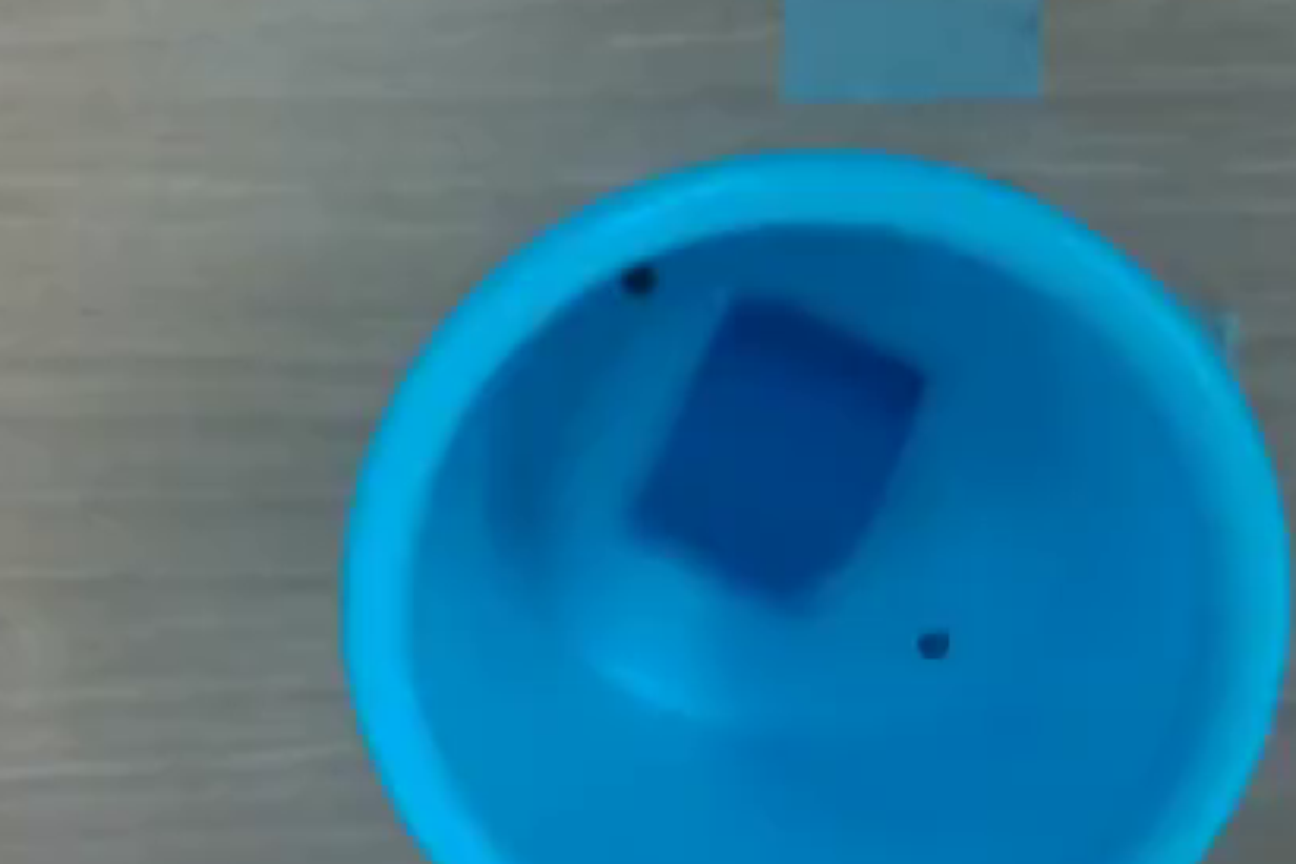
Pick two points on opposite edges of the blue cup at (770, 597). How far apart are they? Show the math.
Physical span ≈ 9.9 cm
Opposite edges: (345, 597), (1288, 597)
Span in the image = 1288 − 345 = 943 px
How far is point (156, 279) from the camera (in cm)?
27.4
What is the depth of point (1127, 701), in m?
0.225
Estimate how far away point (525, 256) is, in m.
0.196
